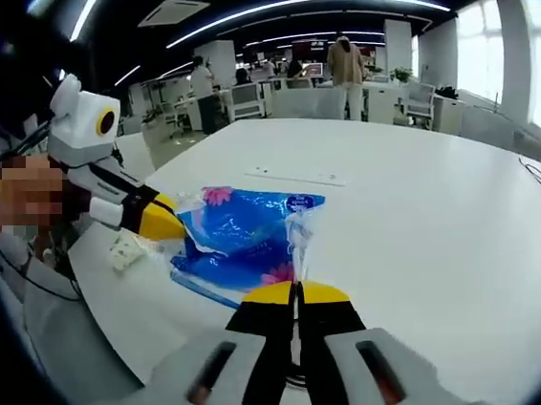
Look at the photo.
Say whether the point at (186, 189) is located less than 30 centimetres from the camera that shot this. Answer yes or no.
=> No
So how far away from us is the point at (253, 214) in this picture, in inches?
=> Its depth is about 6.8 inches.
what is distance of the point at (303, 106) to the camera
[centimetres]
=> It's about 110.9 centimetres away.
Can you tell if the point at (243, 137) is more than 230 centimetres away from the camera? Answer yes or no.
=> No
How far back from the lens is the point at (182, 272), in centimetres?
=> 16.4 centimetres from the camera.
